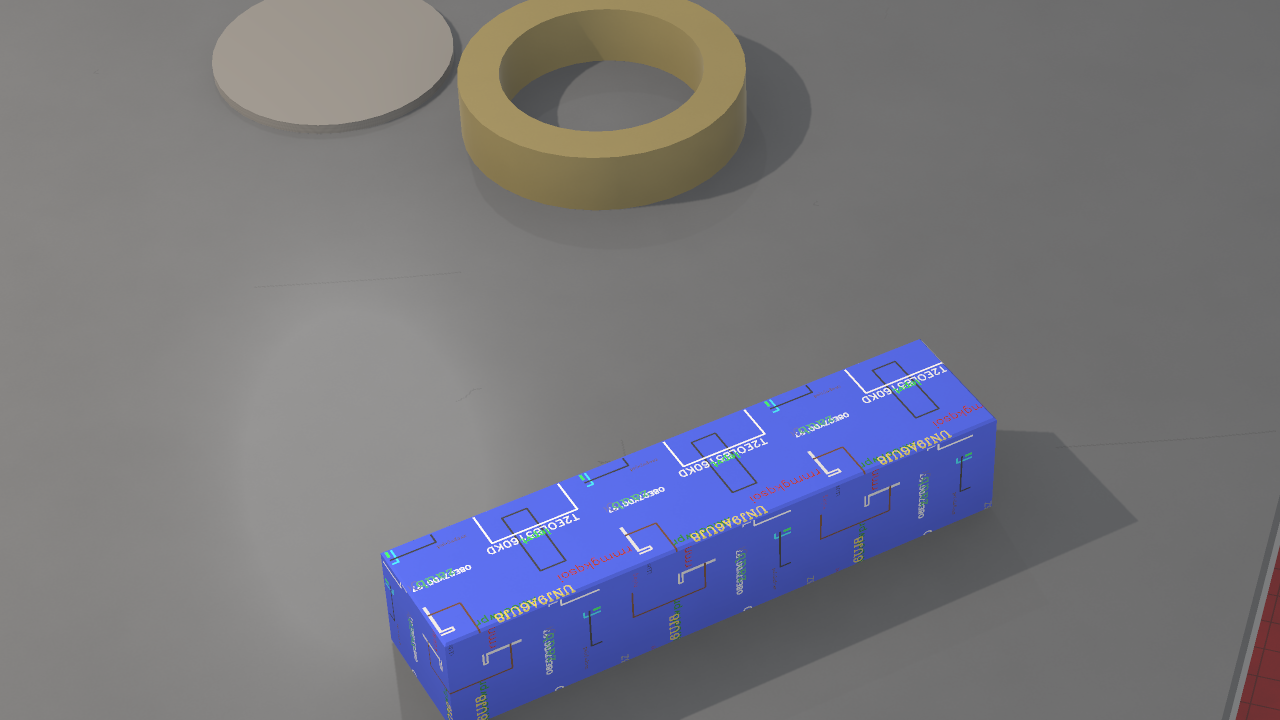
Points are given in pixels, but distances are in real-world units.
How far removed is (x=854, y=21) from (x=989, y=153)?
9.6cm

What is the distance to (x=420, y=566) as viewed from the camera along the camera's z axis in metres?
0.927

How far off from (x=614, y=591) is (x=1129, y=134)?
1.057 ft

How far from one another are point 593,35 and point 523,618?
1.083 feet

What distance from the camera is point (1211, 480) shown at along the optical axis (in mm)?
1000

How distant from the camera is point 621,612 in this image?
93.3 cm

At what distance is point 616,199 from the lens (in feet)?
3.647

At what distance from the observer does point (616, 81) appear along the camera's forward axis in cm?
117.2

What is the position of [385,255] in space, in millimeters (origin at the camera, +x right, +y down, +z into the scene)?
(-91, -37, 1099)

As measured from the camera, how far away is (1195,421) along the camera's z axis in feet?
3.350

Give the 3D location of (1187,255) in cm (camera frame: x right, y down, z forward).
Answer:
(19.3, -3.7, 108.5)

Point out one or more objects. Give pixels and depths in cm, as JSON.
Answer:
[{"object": "box", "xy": [687, 532], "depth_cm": 93.4}, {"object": "coaster", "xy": [332, 62], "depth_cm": 118.1}]

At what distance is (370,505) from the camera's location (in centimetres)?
100.4

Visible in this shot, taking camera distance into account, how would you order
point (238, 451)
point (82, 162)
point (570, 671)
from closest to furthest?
point (570, 671), point (238, 451), point (82, 162)

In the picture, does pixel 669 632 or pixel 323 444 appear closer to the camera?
pixel 669 632

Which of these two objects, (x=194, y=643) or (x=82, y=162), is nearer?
(x=194, y=643)

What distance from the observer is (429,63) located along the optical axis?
117.8 cm

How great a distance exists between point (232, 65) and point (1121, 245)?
347 millimetres
